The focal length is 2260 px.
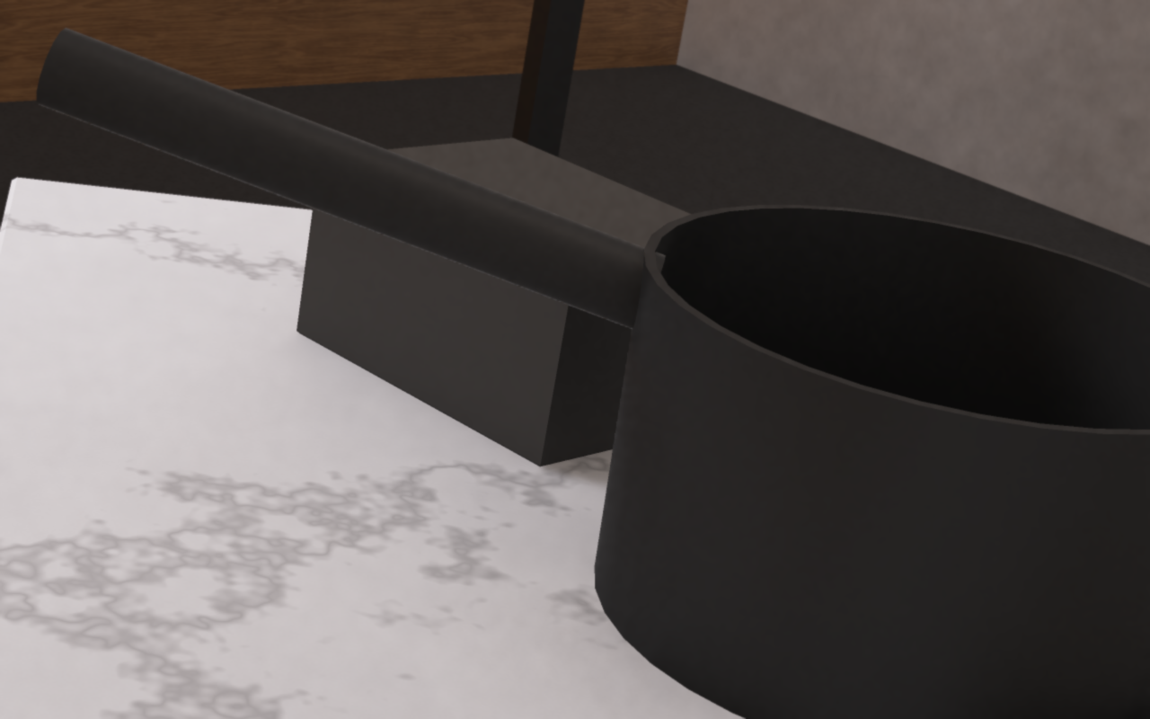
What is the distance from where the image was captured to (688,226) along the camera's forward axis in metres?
0.64

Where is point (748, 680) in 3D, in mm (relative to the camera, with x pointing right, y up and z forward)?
(44, -81, 569)

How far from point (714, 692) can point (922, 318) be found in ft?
0.55

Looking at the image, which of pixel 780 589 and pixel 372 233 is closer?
pixel 780 589

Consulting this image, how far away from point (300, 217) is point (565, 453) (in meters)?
0.23

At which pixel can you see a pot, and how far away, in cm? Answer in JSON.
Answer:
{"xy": [775, 463], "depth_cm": 55.0}

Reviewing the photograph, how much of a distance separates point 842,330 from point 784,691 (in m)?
0.16

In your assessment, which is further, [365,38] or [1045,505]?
[365,38]

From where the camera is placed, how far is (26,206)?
0.86m

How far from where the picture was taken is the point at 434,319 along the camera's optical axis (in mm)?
727

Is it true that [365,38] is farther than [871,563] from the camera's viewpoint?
Yes

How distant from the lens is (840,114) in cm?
403.5

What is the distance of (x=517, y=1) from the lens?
3.95m

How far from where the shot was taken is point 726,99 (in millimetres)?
4095

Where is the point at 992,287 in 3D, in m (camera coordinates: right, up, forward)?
(0.127, 0.022, 0.687)

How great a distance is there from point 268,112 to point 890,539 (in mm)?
201

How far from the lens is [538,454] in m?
0.70

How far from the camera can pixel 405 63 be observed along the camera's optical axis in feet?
12.53
